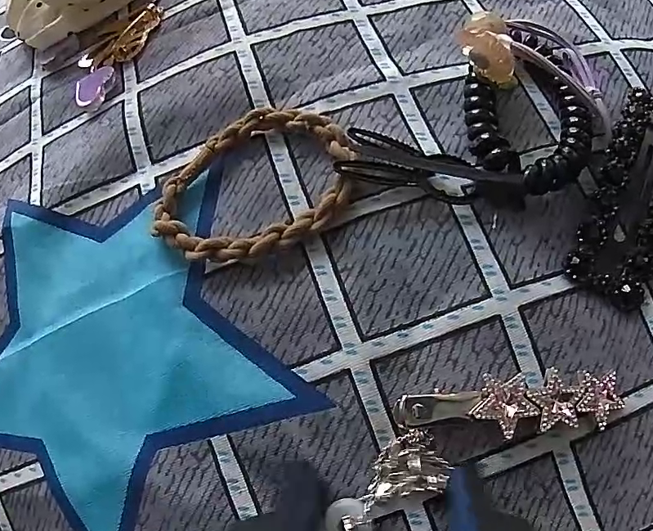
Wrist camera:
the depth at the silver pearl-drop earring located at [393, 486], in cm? 11.9 cm.
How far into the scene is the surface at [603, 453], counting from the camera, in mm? 116 mm.
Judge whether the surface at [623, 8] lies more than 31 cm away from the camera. Nope.
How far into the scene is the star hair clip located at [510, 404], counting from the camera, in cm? 11.6 cm.
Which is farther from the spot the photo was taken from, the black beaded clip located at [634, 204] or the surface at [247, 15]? The surface at [247, 15].
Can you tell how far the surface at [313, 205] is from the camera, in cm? 14.8 cm.
